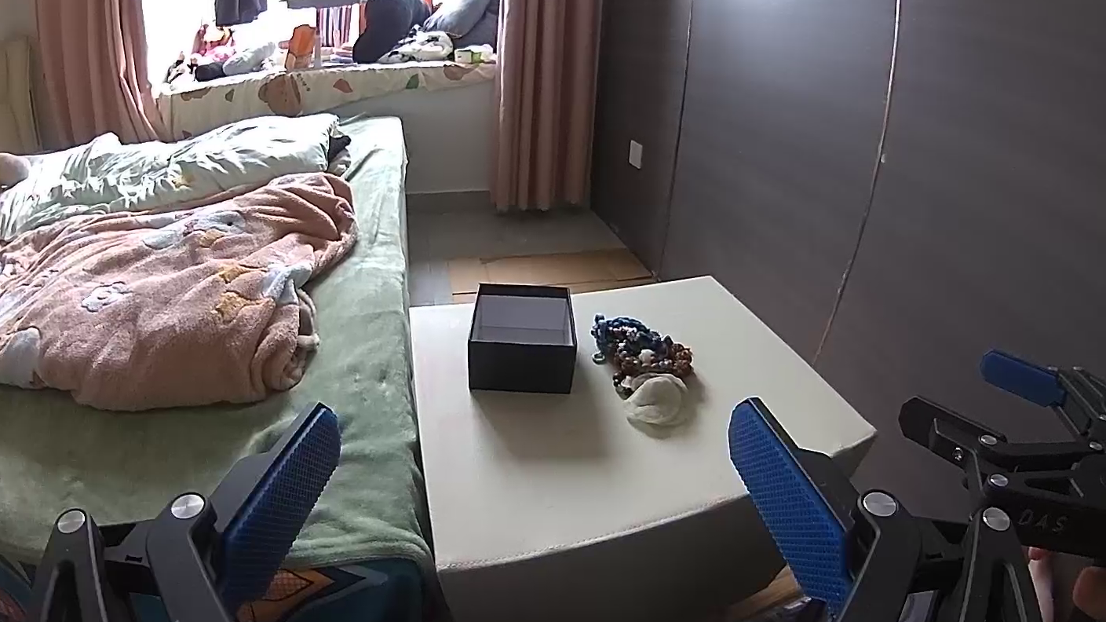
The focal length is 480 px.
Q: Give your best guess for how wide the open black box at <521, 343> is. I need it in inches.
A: 4.2 inches.
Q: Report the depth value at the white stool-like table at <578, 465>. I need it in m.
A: 0.397 meters.
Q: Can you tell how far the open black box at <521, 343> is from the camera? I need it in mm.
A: 458 millimeters.
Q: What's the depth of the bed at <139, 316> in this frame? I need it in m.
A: 0.412 meters.
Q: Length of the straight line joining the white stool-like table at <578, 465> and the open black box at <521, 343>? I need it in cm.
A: 12.8 centimeters.
